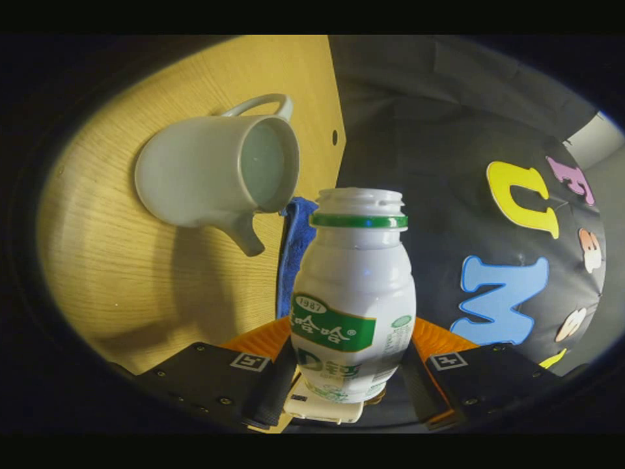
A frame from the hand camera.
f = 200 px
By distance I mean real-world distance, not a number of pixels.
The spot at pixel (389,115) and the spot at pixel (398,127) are 0.065m apart.
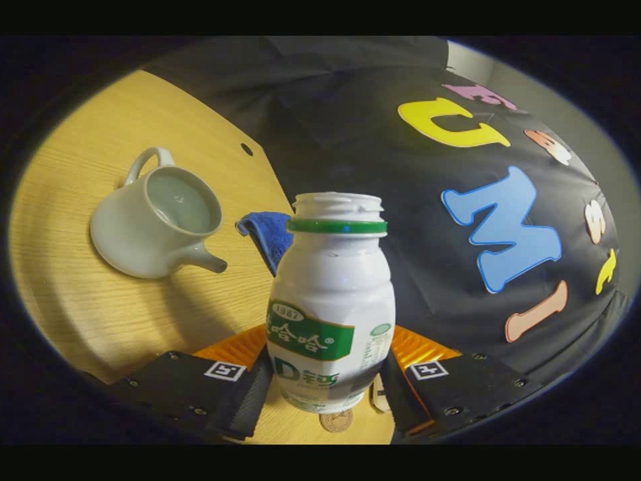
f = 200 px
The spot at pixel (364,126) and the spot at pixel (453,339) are 0.737m apart.
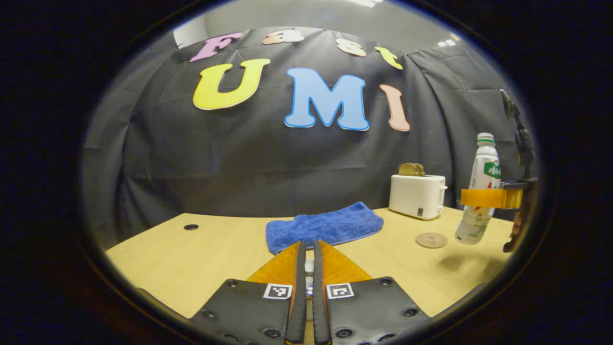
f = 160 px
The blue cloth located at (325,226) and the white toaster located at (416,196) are 0.359m apart.
